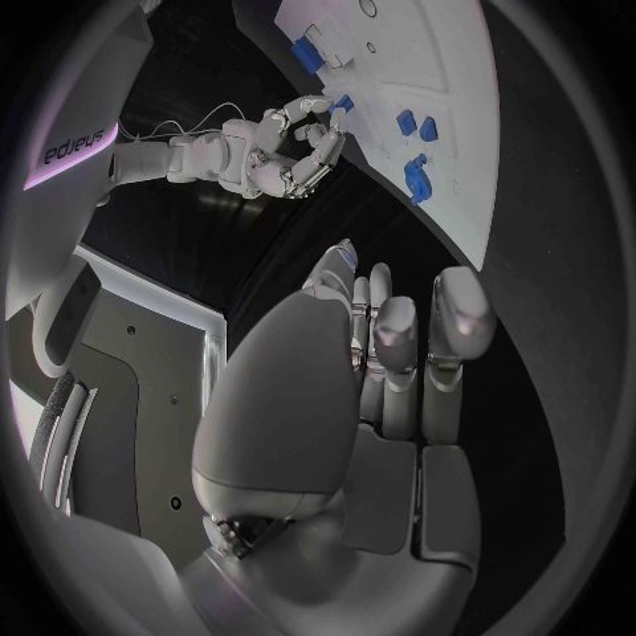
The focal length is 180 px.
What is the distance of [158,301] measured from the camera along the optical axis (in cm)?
113.2

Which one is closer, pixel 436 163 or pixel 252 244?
pixel 436 163

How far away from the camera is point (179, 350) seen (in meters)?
1.105

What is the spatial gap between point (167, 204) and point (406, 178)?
1162 mm

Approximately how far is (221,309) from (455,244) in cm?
164.8

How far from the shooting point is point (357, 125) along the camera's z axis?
0.270 m

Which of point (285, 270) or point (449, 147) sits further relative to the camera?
point (285, 270)

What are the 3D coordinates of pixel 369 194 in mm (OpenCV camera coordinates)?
(186, -378, 604)

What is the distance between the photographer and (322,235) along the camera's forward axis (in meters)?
0.699

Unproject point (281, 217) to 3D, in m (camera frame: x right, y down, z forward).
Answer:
(-0.201, -0.424, 0.877)

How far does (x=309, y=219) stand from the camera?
2.528ft

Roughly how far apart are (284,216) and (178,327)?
1088mm

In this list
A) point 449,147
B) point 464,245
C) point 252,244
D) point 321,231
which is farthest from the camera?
point 252,244

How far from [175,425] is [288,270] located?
3.667ft

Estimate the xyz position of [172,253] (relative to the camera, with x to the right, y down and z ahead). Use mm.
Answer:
(-1024, -364, 979)

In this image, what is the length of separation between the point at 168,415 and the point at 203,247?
939 mm

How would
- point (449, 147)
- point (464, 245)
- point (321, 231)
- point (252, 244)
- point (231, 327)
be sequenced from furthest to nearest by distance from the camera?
point (231, 327) → point (252, 244) → point (321, 231) → point (464, 245) → point (449, 147)

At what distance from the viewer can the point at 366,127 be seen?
25.3cm

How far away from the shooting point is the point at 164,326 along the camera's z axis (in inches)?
43.22

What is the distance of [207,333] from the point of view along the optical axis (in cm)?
129.3

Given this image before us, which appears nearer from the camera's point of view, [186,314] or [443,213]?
[443,213]

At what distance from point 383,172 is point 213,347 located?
55.37 inches

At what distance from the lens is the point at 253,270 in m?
1.099
